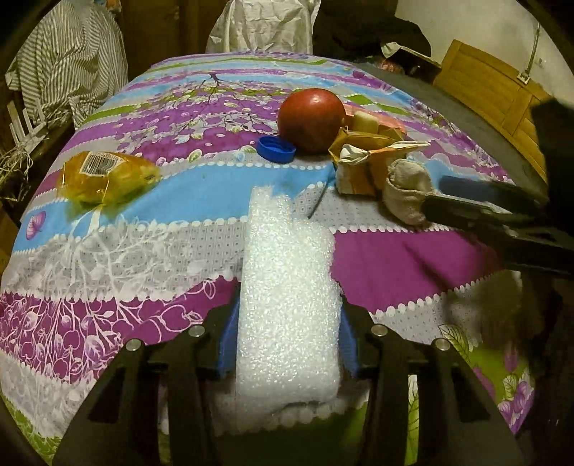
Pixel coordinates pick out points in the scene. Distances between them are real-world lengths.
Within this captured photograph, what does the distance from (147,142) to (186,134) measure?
2.04 inches

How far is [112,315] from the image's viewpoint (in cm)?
9.4

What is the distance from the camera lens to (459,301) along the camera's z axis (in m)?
0.13

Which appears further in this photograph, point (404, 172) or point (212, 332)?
point (404, 172)

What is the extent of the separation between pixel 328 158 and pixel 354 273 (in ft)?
0.46

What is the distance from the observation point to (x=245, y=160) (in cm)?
19.6

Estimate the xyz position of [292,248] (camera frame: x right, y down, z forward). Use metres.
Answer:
(0.002, 0.005, 0.105)

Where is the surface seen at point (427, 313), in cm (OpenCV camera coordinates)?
(9.2, 5.1, 12.0)

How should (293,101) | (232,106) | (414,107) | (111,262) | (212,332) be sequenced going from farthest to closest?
(414,107) → (232,106) → (293,101) → (111,262) → (212,332)

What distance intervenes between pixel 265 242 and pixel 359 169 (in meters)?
0.12

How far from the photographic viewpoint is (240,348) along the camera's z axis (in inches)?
3.02

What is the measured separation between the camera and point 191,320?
4.11 inches

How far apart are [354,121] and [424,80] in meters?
1.70

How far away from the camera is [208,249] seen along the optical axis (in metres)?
0.13

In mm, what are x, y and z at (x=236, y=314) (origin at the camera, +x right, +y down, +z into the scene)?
(-22, 32, 87)

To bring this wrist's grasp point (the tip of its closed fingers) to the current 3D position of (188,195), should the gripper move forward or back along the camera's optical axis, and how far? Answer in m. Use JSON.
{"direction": "forward", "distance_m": 0.027}

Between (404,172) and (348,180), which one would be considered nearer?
(404,172)

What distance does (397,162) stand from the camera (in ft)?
0.49

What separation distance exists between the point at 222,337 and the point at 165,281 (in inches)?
2.52

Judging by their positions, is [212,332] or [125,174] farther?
[125,174]

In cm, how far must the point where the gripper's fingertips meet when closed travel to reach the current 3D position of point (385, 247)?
7.9

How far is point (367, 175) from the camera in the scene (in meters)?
0.17

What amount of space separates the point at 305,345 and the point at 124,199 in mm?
173

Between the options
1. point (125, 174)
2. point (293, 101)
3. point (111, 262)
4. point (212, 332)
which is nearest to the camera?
point (212, 332)

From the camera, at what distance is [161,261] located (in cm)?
12.2

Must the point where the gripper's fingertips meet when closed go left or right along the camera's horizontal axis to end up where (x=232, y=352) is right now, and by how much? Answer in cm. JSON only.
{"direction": "left", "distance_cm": 2.1}

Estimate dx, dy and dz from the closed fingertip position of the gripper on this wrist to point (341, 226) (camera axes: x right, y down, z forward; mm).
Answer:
(39, -44, 28)
